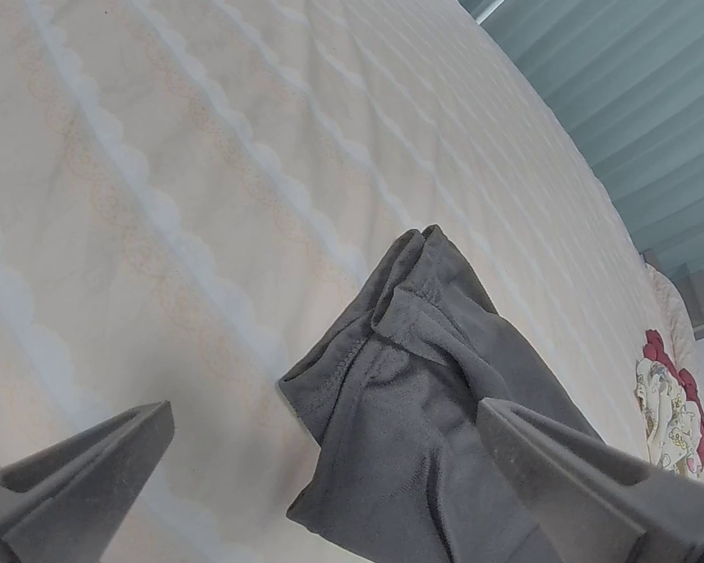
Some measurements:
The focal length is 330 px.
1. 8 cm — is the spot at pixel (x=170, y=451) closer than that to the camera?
no
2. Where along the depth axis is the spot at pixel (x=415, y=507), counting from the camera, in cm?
16.3 cm
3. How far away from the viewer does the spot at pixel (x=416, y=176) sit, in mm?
285 mm
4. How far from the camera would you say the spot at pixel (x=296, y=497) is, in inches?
5.5 in
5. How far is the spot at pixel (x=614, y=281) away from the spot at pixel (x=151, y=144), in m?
0.874 m
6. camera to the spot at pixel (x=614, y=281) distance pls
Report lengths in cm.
65.9 cm
